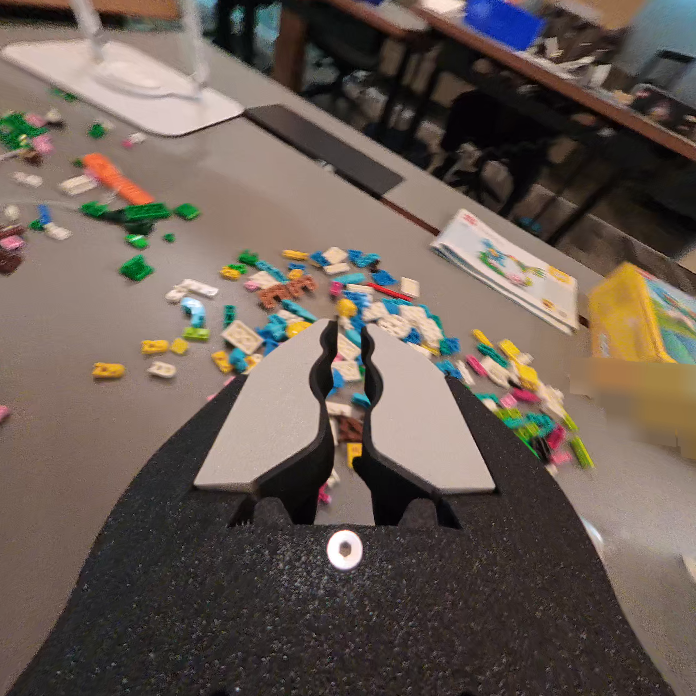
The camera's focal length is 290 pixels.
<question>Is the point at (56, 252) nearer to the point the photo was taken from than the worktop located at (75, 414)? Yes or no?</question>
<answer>No</answer>
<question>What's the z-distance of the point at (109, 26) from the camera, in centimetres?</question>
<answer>Somewhere near 46.6 centimetres.</answer>
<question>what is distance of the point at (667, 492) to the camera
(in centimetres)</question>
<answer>Its depth is about 25.2 centimetres.</answer>
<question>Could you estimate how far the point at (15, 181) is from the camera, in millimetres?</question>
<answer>Estimated at 241 millimetres.</answer>
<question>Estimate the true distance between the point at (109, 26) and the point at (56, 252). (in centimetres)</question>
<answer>It comes to 53.6 centimetres.</answer>
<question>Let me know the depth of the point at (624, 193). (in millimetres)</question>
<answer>2863 millimetres from the camera.</answer>
